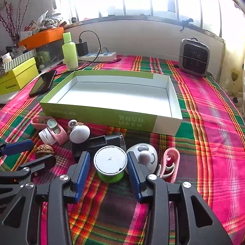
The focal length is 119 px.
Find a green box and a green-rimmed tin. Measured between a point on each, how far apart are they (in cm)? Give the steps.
Green box: pixel (100, 111), depth ~ 16.8 cm
Green-rimmed tin: pixel (110, 163), depth ~ 11.1 cm
Offset across the image ~ 5.8 cm
Depth offset = 16.8 - 11.1 = 5.7 cm
Total distance = sqrt(offset across the image**2 + depth offset**2) = sqrt(5.8**2 + 5.7**2) = 8.1 cm
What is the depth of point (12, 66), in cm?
32.4
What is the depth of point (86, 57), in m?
0.446
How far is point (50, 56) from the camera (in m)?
0.521
